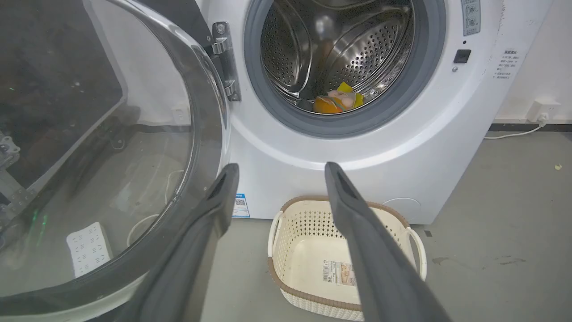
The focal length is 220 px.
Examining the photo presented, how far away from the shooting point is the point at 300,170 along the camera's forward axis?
0.528 meters

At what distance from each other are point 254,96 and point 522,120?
1245 mm

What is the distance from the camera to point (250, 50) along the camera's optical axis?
387mm

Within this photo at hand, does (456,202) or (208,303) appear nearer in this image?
(208,303)

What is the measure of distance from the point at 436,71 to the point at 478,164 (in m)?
0.693

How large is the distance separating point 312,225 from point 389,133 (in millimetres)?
320

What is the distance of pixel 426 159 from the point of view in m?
0.476

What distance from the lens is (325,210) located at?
0.581 metres

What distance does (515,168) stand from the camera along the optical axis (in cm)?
79.9

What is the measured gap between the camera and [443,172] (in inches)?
19.44

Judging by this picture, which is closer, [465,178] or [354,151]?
[354,151]

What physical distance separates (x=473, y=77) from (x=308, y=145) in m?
0.329

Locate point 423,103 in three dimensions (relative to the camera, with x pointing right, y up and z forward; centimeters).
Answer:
(26.9, 10.3, 41.8)

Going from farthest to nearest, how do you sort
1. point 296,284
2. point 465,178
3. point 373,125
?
point 465,178 → point 296,284 → point 373,125

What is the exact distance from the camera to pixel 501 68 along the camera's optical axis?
1.135 ft

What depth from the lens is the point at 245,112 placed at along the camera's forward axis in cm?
46.6

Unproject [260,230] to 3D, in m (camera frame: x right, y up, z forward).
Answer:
(-0.076, -0.229, 0.672)

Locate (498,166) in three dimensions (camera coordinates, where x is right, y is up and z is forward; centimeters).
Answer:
(83.2, -4.0, 81.8)

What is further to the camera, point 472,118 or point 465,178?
point 465,178

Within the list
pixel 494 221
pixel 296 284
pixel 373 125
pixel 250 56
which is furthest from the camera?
pixel 494 221

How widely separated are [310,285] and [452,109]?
50.0 cm

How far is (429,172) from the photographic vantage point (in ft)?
1.631

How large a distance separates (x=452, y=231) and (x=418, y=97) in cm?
46.2
